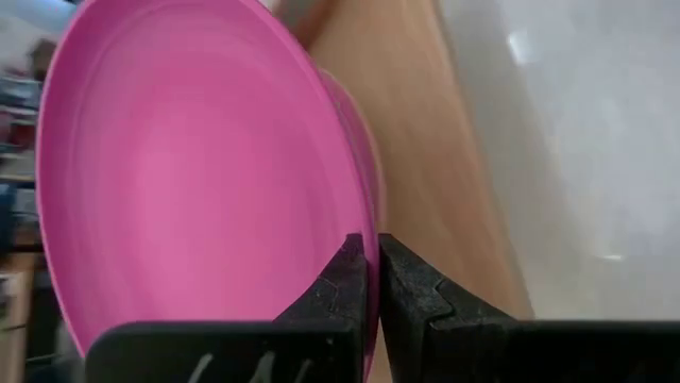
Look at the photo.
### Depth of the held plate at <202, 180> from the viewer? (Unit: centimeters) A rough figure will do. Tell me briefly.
About 16 cm.

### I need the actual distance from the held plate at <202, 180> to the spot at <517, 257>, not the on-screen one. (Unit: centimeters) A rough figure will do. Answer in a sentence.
It comes to 23 cm.

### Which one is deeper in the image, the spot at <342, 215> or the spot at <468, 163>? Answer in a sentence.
The spot at <468, 163> is further away.

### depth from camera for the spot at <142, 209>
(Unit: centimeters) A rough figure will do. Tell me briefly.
Approximately 18 cm.

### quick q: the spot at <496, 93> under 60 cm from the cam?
yes

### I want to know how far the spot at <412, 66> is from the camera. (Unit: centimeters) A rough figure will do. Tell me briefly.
Somewhere near 18 cm.

